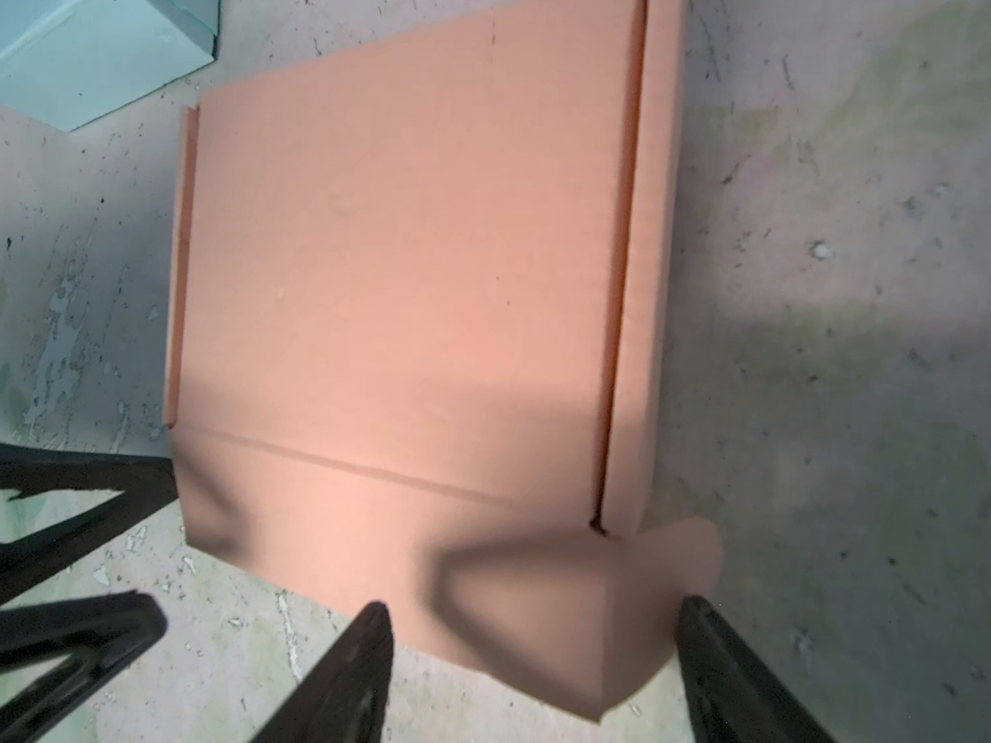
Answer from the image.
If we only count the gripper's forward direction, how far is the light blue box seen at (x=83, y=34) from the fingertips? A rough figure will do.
7 in ahead.
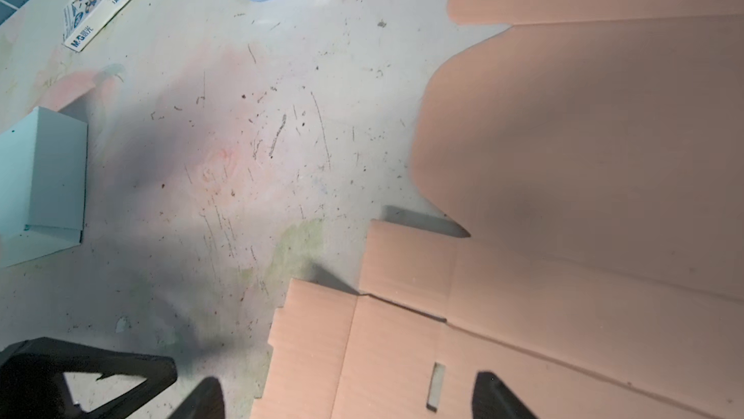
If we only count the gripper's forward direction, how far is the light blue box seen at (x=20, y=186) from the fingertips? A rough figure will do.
8 in ahead.
